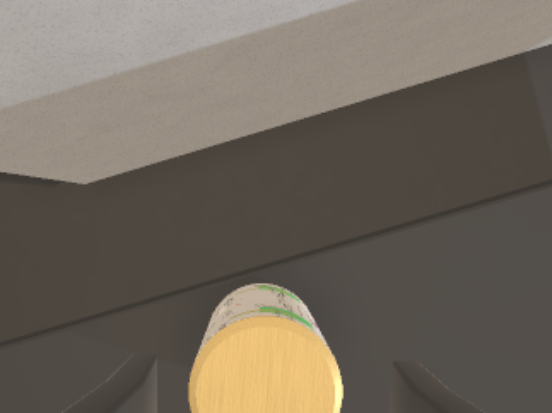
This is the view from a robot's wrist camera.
The estimated depth of the can at column 264, row 379 from the camera is 22.6 centimetres.
The depth of the spot at pixel column 330, row 28 is 48.0 centimetres.
The camera sees the spot at pixel column 327, row 279 at a depth of 33.8 centimetres.
Between the spot at pixel column 349, row 19 and the spot at pixel column 286, row 139, the object deeper in the scene is the spot at pixel column 286, row 139.
A string stretched from the can at column 264, row 379 to the spot at pixel column 486, row 362 would measure 19.4 centimetres.
In camera coordinates, the spot at pixel column 325, row 405 has a depth of 22.7 centimetres.
The spot at pixel column 486, row 362 has a depth from the camera of 34.3 centimetres.
